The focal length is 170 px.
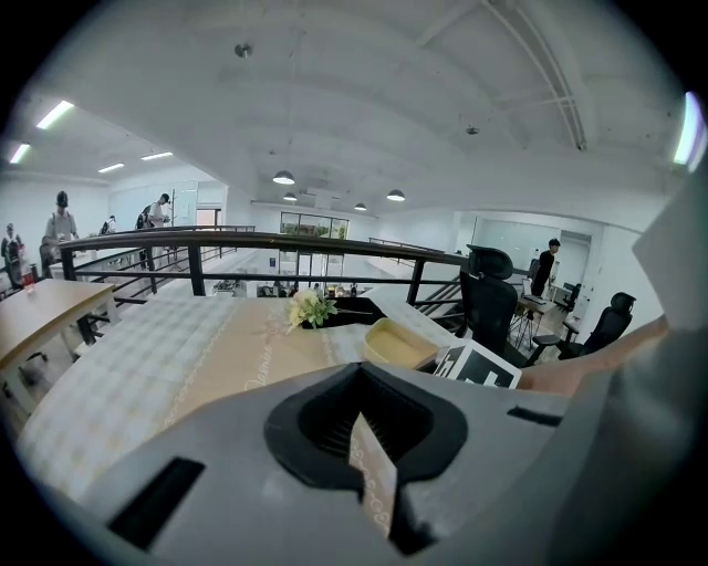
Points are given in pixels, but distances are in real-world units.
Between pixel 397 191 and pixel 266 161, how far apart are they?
160.68 inches

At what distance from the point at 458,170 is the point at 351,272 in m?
5.634

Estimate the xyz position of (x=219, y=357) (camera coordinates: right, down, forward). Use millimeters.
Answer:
(-327, 187, 315)

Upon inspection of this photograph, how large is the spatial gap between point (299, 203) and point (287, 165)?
5.712 ft

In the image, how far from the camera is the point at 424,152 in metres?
3.467

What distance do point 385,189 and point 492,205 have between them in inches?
160.80

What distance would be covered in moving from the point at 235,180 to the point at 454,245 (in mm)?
6187

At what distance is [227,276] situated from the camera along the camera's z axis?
77.5cm

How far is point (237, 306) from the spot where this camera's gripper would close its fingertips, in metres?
0.629

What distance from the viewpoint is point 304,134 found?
3101mm

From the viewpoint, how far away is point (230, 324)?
0.444 meters

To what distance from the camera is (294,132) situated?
2.990 metres

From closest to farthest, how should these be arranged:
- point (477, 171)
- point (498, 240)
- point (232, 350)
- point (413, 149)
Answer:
point (232, 350) < point (477, 171) < point (413, 149) < point (498, 240)

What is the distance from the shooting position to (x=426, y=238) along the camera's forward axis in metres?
4.920

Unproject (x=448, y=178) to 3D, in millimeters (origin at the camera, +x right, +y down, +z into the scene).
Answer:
(2545, -2792, 3814)

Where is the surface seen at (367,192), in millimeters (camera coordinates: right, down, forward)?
(496, -3560, 6327)

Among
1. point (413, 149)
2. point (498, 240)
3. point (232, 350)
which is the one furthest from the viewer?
point (498, 240)

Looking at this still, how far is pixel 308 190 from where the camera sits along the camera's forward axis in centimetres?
551.2

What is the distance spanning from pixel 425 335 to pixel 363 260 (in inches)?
270.65

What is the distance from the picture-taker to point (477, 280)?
860mm

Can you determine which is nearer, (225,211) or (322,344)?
(322,344)

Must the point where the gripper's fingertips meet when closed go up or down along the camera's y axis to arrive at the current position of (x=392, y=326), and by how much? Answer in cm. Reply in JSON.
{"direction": "down", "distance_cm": 6.3}

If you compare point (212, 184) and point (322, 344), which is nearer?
point (322, 344)

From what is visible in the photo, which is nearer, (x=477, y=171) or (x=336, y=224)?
(x=477, y=171)

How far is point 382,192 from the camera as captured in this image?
244.36 inches

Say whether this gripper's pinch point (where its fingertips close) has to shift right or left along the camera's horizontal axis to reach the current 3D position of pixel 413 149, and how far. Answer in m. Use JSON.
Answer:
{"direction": "right", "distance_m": 1.445}

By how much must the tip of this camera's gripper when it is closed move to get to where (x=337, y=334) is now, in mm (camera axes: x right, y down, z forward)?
(-63, 117, 396)
